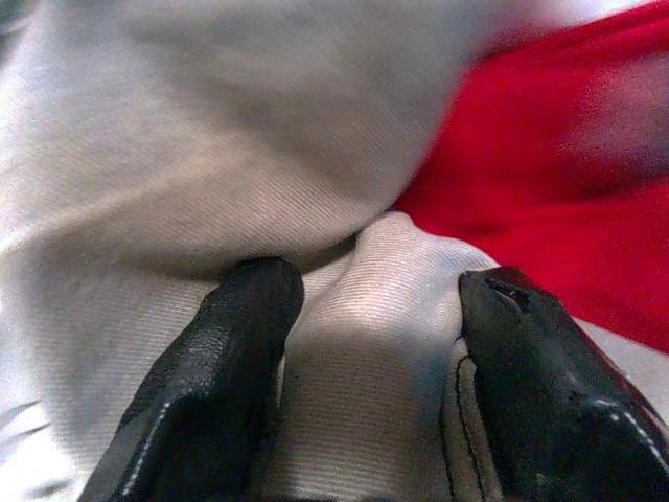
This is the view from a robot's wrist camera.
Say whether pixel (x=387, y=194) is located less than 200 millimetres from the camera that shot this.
yep
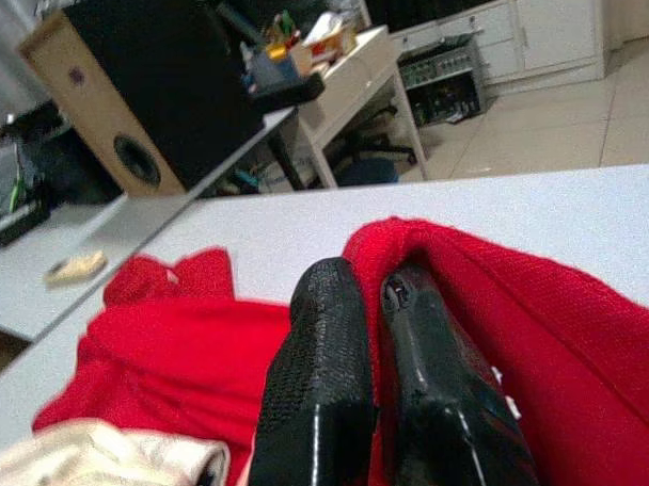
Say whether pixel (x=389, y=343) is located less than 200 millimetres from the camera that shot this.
yep
